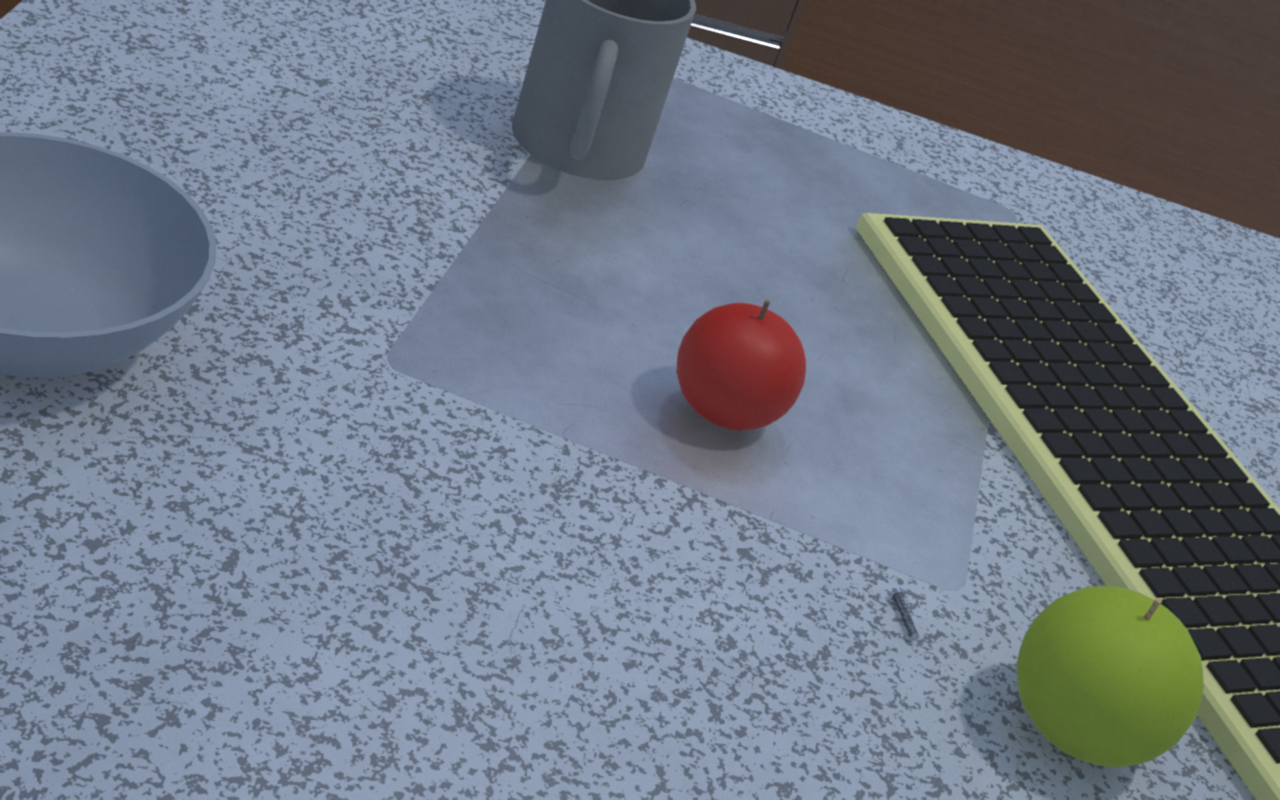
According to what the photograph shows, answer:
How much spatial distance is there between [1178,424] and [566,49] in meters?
0.38

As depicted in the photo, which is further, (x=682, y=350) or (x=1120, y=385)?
(x=1120, y=385)

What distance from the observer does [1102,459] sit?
840mm

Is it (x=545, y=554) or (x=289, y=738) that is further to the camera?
(x=545, y=554)

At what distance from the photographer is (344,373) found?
75.0cm

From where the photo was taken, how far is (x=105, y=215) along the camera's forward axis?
0.75 metres

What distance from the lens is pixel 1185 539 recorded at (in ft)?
2.65

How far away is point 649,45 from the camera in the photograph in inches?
35.48

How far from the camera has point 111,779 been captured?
0.55 m

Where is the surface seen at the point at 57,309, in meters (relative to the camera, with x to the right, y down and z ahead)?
(-0.250, -0.039, 0.722)

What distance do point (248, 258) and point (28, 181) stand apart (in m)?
0.10

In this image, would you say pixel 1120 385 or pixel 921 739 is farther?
pixel 1120 385

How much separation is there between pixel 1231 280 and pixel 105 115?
693mm

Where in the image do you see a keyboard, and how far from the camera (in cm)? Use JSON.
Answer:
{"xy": [1109, 452], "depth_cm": 84.7}

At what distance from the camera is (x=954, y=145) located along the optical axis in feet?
3.68

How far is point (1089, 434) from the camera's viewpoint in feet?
2.81

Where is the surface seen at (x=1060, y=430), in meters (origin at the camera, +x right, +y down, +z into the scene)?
(0.213, 0.015, 0.852)

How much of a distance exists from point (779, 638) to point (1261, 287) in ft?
1.79
